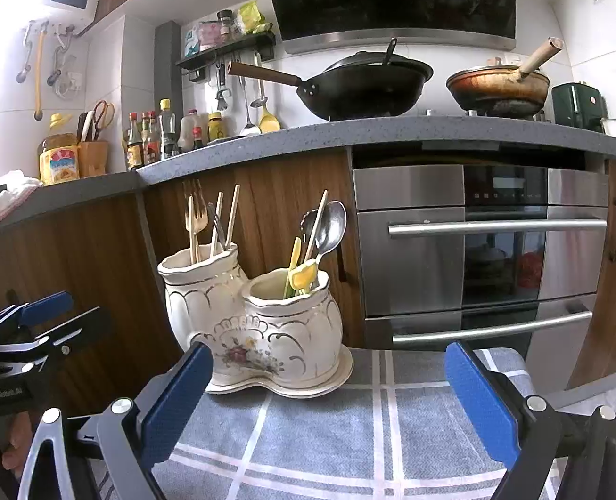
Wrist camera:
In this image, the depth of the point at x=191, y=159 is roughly 51.5 cm.
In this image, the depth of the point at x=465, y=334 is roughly 48.4 cm.
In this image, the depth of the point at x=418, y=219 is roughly 49.4 cm.
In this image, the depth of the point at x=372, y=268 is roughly 53.8 cm.
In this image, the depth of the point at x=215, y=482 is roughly 17.3 cm.
